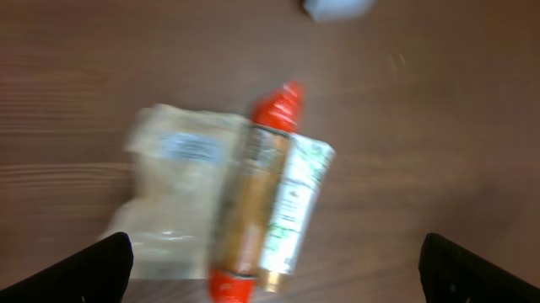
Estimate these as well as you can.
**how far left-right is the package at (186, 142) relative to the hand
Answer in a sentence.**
The left/right displacement of the package at (186, 142) relative to the tool tip is 105 millimeters left.

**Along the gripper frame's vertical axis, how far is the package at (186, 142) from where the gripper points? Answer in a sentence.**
In the gripper frame, the vertical correction needed to align with the package at (186, 142) is 67 millimeters down.

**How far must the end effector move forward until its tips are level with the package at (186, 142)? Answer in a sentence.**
Moving straight along its axis, the tool tip reaches the level of the package at (186, 142) after 242 millimeters.

